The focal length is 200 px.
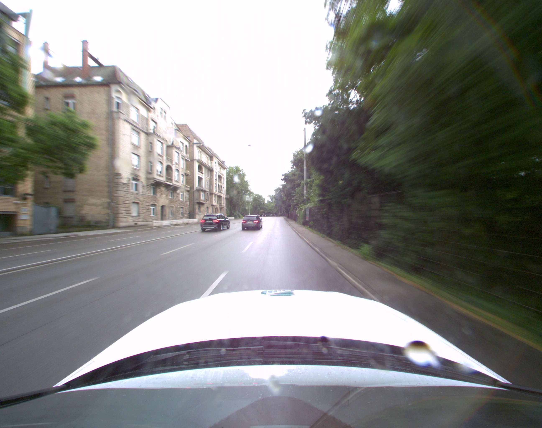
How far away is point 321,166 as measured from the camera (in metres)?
8.57

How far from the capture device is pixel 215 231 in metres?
18.3

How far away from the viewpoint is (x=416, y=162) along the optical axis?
9.95 ft

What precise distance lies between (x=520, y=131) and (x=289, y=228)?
62.0 feet

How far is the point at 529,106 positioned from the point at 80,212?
35670mm

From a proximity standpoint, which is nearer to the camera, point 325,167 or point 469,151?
point 469,151

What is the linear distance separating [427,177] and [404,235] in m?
3.11

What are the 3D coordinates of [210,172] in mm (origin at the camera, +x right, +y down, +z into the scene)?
(-18434, -11285, 58096)

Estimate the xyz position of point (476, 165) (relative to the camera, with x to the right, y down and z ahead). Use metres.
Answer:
(2.21, -0.51, 2.22)

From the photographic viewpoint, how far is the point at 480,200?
2516 millimetres

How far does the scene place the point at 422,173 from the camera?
2873 mm

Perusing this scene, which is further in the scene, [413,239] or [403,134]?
[413,239]

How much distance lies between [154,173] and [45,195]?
491 inches

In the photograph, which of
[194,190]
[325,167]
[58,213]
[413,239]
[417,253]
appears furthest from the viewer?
[194,190]

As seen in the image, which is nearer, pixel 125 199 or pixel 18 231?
pixel 18 231

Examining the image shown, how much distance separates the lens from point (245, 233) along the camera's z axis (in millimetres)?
15915

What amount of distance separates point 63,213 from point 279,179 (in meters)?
32.9

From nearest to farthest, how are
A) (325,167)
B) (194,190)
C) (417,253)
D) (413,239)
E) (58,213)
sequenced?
(413,239) → (417,253) → (325,167) → (58,213) → (194,190)

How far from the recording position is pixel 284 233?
51.0 ft

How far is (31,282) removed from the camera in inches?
189

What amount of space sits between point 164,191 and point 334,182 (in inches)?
1346

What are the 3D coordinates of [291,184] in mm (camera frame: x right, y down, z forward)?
(3251, -5479, 39829)

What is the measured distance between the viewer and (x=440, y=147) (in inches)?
91.0
